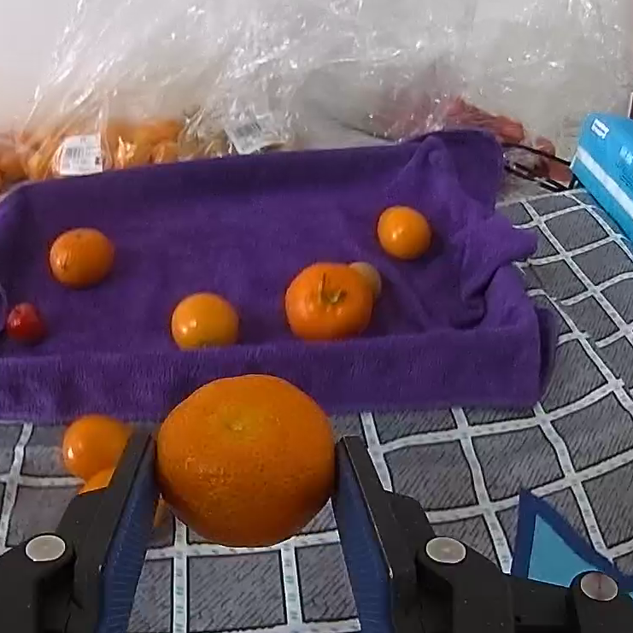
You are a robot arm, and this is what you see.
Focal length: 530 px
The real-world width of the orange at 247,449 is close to 37 millimetres.
